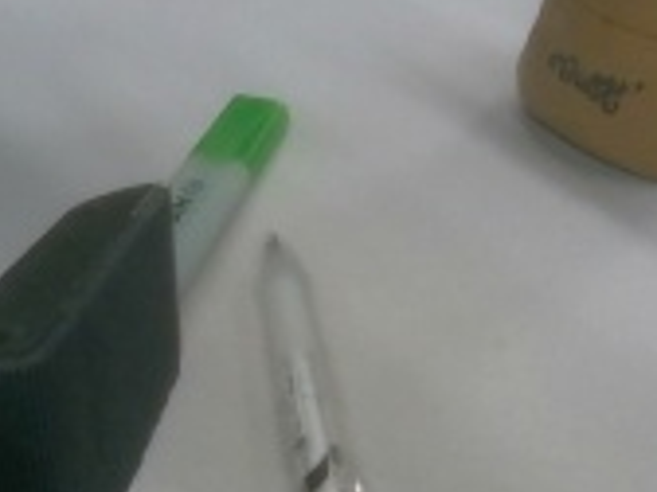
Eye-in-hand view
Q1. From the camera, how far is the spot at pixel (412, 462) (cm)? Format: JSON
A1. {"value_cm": 22.2}

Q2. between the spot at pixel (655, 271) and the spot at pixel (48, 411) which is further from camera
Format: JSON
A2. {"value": "spot at pixel (655, 271)"}

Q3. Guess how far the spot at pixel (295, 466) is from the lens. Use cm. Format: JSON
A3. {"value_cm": 22.3}

